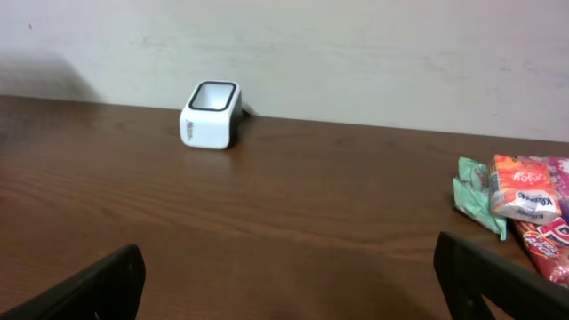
The pale green packet located at (471, 181), left of the hand or right of it? Answer: Right, I think.
Is the orange pack located at (524, 201) rightward of where the gripper currently is? (Y/N) Answer: Y
Would the gripper still be short of the pale green packet located at (471, 181) after advancing 0.5 m in the direction it points? (Y/N) Answer: N
